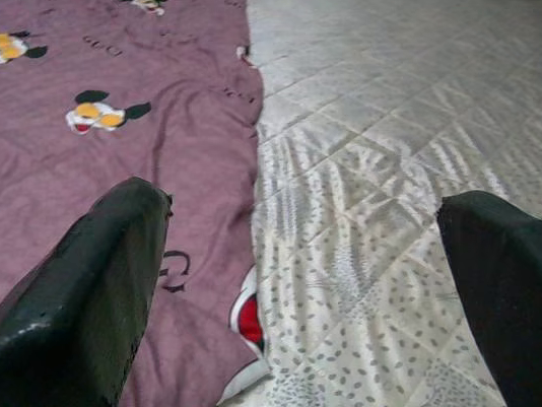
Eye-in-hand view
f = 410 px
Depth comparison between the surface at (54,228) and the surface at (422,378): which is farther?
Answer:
surface at (54,228)
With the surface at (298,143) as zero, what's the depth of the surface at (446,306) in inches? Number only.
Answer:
-7.8
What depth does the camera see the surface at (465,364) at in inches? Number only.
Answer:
17.2
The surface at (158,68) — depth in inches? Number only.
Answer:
30.8
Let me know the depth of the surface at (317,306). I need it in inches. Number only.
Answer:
18.6
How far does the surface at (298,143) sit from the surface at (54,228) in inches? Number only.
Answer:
14.9
